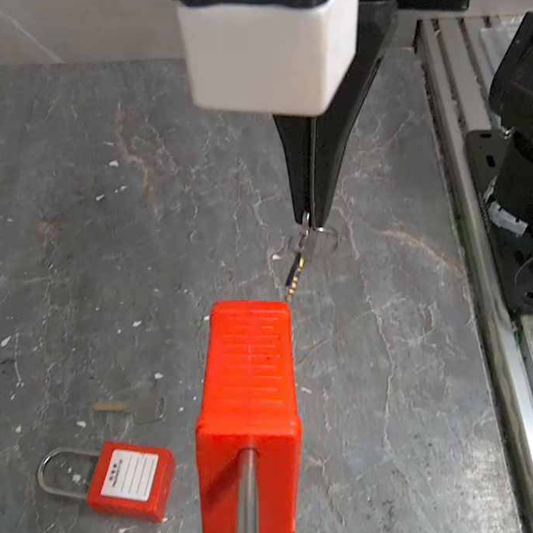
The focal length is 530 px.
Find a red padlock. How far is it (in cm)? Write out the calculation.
Location: (249, 428)
Endpoints: (196, 427), (302, 432)
Size in the image = sqrt((302 - 196)^2 + (432 - 427)^2) = 106 px
Physical size: about 2.0 cm
Distance = focal length * physical size / size in the image = 530 * 2.0 / 106 = 10.0 cm
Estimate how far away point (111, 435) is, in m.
0.364
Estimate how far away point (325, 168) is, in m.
0.196
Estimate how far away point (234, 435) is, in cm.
9.8
